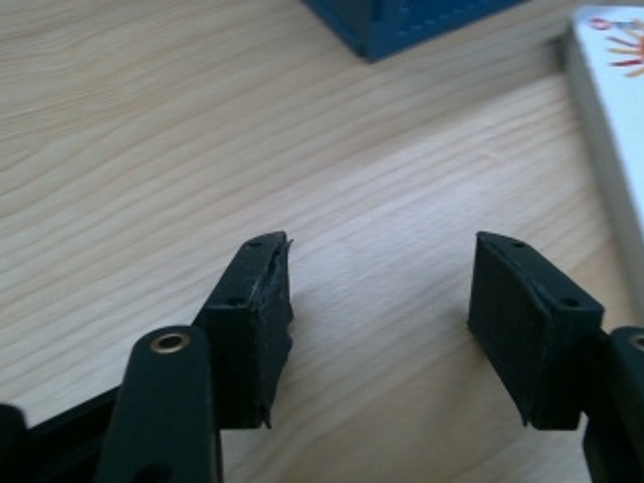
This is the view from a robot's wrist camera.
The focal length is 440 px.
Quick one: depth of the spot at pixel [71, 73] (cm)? 16.1 centimeters
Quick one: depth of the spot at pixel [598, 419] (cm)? 6.3 centimeters
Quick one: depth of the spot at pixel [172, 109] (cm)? 14.9 centimeters
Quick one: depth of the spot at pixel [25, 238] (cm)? 12.5 centimeters
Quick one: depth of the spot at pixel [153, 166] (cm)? 13.7 centimeters
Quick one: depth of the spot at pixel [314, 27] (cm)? 17.0 centimeters
